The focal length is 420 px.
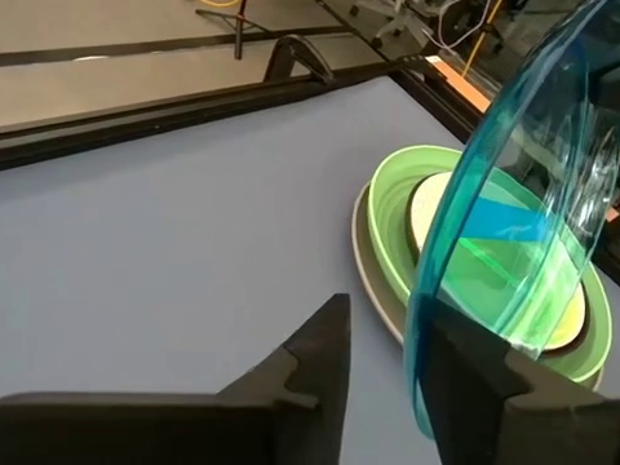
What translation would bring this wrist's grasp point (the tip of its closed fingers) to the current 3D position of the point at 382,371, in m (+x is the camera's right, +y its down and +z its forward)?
(0.034, 0.079, 0.187)

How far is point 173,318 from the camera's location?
27.1 centimetres

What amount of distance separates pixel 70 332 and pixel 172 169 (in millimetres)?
148

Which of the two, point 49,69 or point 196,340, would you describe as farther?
point 49,69

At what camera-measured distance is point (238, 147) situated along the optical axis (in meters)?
0.386

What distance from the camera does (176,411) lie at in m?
0.035

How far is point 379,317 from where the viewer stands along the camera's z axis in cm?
32.3

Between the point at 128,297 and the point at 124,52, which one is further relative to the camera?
the point at 124,52

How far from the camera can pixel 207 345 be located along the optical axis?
267 millimetres

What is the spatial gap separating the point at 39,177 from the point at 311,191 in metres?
0.206

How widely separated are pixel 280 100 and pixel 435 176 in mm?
181

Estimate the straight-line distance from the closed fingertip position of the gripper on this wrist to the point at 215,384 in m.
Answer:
0.178

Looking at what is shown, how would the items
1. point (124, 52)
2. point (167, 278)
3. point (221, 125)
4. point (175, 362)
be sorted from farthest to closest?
point (124, 52), point (221, 125), point (167, 278), point (175, 362)

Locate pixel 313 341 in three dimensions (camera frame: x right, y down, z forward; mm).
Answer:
(1, 20, 75)

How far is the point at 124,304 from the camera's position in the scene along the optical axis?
266 millimetres

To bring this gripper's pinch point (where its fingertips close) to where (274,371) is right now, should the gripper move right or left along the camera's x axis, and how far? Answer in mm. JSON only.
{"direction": "left", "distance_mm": 24}

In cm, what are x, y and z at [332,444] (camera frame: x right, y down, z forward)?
(0.4, 3.5, 6.8)

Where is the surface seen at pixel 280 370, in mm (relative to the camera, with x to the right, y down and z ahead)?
(-4, 21, 65)

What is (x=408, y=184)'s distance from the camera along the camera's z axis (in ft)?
1.302

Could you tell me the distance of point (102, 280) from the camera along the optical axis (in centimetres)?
27.1

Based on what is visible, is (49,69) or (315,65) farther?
(49,69)

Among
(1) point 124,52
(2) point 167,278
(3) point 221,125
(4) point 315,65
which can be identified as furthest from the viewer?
(1) point 124,52

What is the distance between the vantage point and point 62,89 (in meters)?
1.664

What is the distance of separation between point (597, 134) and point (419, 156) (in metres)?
0.256

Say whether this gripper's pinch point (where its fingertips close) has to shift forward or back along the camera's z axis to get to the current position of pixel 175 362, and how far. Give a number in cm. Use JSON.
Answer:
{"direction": "forward", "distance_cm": 14.6}

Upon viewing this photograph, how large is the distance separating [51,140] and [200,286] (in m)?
0.150
